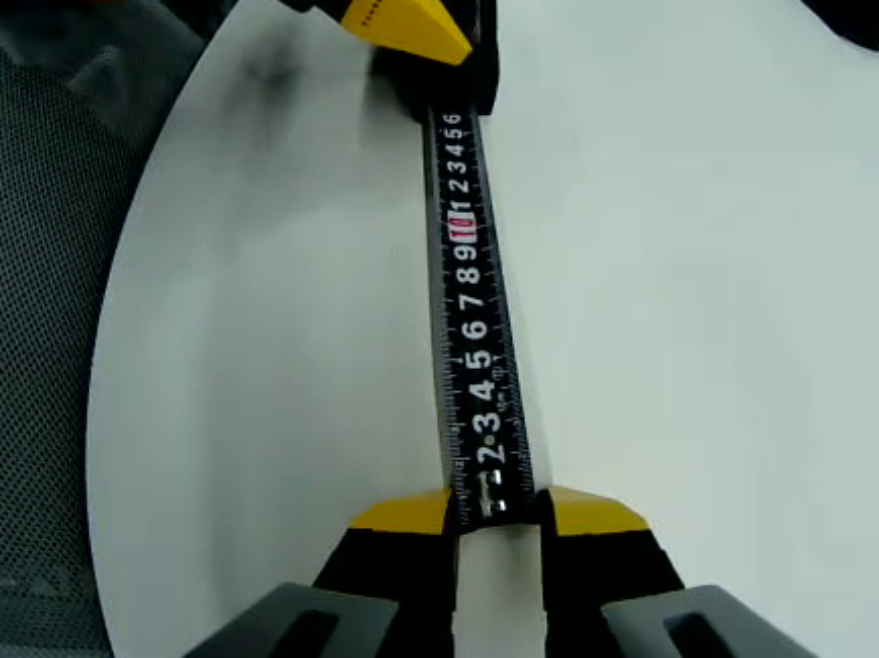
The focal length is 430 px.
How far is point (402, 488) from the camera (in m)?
0.127
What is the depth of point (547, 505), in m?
0.100
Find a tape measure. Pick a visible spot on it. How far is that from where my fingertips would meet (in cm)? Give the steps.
Where the fingertips would meet: pixel (499, 485), depth ≈ 12.5 cm
Tape measure: pixel (476, 373), depth ≈ 13.1 cm
Ahead = object depth - fingertip depth = 13.1 - 12.5 = 0.6 cm
Right of the fingertips ≈ -0.7 cm
Down from the fingertips ≈ -3.6 cm
Straight-line distance = √(ahead² + right² + down²) = √(0.6² + (-0.7)² + (-3.6)²) = 3.7 cm
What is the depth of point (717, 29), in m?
0.235
